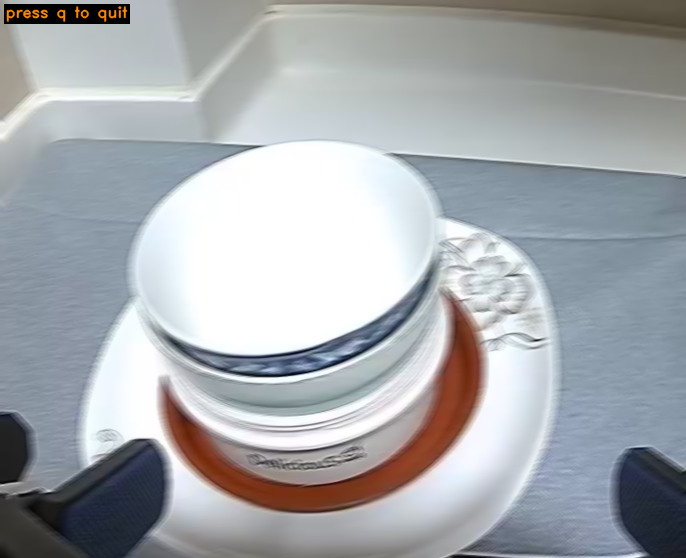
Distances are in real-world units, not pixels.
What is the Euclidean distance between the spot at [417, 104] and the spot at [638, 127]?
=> 0.173 m
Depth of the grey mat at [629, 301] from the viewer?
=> 0.373 m
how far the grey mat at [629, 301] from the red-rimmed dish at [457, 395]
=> 0.129 m
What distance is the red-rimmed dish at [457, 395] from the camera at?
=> 0.312 m
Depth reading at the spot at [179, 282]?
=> 0.275 m
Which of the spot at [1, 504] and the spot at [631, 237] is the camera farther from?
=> the spot at [631, 237]
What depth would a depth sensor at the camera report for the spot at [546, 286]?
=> 0.390 m
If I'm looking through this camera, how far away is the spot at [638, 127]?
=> 0.501 m
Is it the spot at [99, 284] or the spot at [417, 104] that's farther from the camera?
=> the spot at [417, 104]
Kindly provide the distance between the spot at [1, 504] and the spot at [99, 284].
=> 0.362 m
